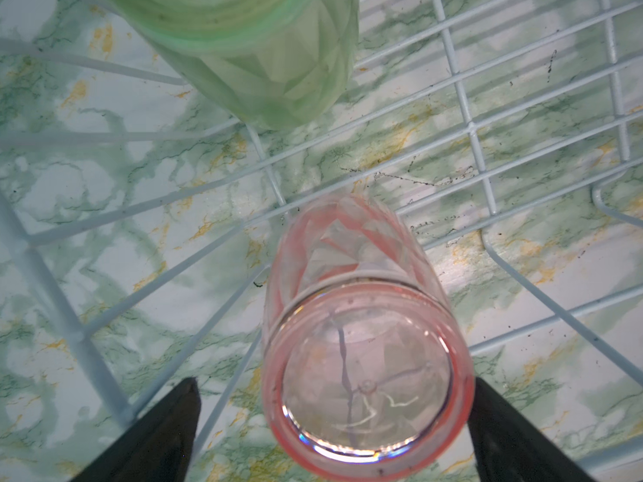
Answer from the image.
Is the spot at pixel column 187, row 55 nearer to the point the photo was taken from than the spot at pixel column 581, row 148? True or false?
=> true
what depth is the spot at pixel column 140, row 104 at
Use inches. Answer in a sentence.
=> The depth of the spot at pixel column 140, row 104 is 7 in.
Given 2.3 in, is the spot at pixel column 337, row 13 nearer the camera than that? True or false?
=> false
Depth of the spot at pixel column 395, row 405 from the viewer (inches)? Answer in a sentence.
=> The z-distance from the camera to the spot at pixel column 395, row 405 is 3 in.
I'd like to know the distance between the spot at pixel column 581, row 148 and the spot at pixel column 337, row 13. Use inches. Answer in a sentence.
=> The distance from the spot at pixel column 581, row 148 to the spot at pixel column 337, row 13 is 7 in.
